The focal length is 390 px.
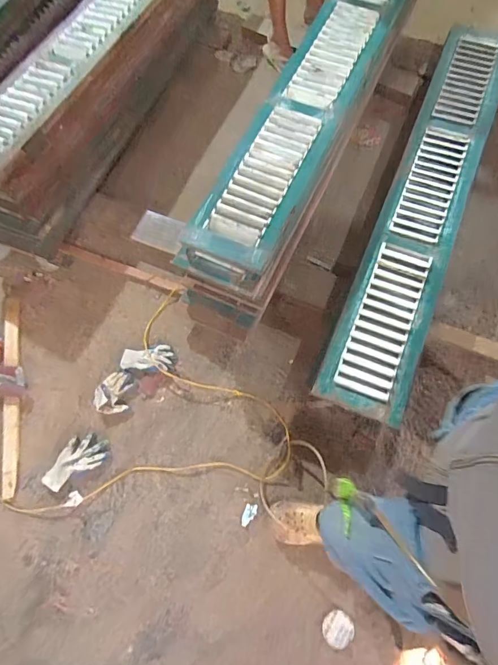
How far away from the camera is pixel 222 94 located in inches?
71.98

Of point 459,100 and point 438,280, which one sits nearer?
point 438,280

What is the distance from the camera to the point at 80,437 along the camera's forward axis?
136.2cm

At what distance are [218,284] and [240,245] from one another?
14.5 cm

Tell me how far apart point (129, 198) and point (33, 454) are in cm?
101.8

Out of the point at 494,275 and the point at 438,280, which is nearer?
the point at 438,280

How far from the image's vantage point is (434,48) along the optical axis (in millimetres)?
1813

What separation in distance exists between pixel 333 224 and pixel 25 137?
1.093 m

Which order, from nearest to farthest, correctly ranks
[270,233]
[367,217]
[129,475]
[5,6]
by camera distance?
[270,233]
[129,475]
[367,217]
[5,6]

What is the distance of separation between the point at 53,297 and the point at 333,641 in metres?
1.451

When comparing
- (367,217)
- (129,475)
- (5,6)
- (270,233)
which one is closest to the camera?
(270,233)

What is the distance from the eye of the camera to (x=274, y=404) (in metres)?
1.349

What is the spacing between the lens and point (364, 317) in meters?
1.244

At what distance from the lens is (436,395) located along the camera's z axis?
1304 millimetres

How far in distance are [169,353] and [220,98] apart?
1260 millimetres

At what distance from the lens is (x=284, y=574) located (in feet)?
3.962

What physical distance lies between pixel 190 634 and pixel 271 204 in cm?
125.5

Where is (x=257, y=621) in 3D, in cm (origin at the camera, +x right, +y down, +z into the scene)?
(3.2, 80.8, 116.6)

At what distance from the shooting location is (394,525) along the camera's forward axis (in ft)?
1.984

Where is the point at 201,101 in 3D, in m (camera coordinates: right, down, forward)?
(-0.213, -1.073, 1.788)

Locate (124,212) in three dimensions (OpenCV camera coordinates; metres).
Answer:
(-0.510, -0.505, 1.669)

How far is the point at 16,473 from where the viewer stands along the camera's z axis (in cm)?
135.3

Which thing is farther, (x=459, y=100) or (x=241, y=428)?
(x=459, y=100)
